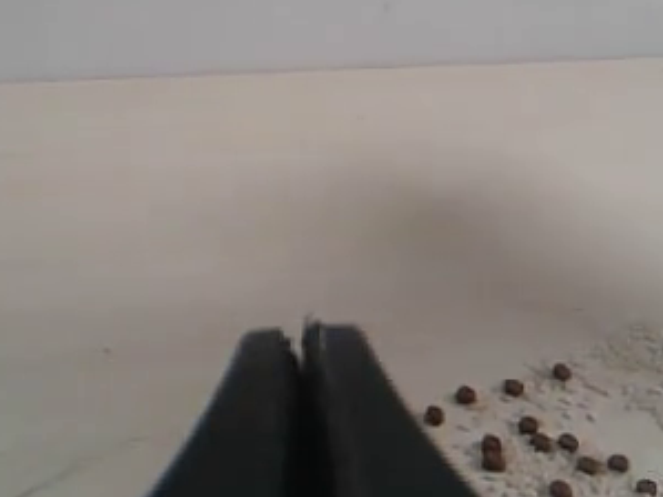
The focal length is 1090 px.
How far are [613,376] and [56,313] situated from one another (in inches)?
9.37

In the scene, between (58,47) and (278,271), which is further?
(58,47)

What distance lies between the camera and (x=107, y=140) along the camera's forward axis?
619 millimetres

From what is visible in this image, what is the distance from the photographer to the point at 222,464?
90mm

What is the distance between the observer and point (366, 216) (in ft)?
1.855

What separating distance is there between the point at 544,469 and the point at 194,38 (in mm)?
381

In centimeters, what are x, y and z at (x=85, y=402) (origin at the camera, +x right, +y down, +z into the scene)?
(-9.6, 6.0, 43.4)

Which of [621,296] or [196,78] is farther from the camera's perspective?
[196,78]

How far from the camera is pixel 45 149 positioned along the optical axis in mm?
607

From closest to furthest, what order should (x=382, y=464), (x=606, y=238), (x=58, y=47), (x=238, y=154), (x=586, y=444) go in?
(x=382, y=464), (x=586, y=444), (x=606, y=238), (x=238, y=154), (x=58, y=47)

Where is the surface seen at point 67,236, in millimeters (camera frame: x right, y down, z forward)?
(-129, -6, 532)

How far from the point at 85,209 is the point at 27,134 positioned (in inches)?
3.74

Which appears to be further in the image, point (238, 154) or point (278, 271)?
point (238, 154)

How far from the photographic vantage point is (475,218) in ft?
1.870

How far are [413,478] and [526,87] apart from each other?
65.4 cm

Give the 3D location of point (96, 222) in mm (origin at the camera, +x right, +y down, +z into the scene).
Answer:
(-118, -13, 545)

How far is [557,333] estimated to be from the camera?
492mm

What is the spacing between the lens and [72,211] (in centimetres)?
55.2

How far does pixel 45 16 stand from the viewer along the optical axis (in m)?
0.656

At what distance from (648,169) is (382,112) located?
16.0cm

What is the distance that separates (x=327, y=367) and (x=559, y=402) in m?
0.362

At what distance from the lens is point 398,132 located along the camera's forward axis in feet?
2.140

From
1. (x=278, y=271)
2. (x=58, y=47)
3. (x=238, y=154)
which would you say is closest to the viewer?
(x=278, y=271)
